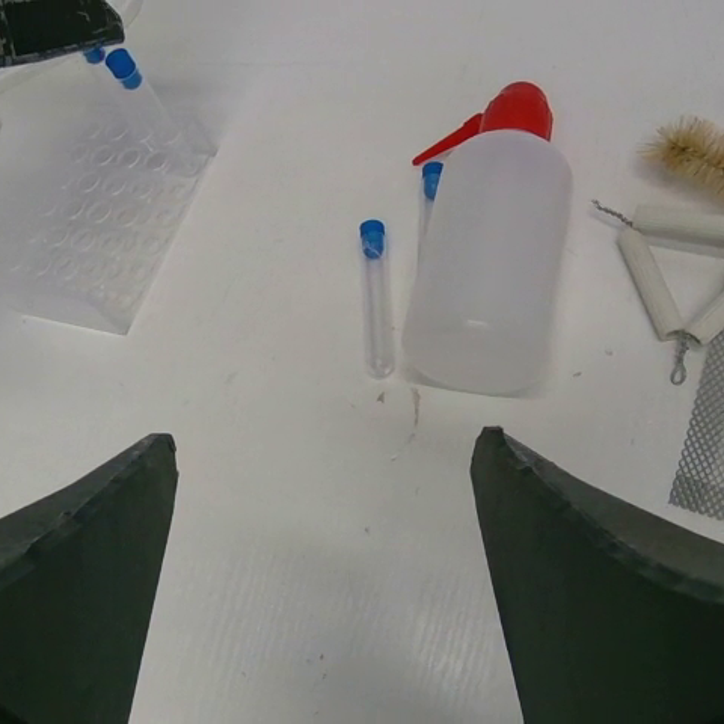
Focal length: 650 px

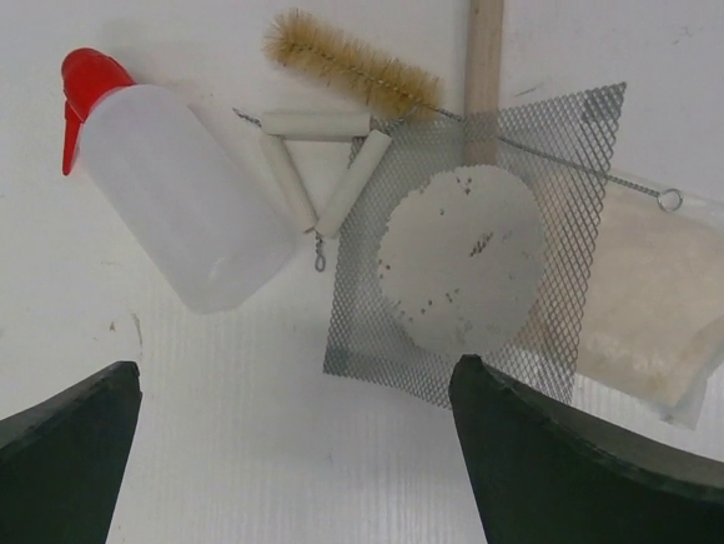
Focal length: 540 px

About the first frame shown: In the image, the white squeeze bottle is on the right.
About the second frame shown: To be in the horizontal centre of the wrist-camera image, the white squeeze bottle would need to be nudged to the right.
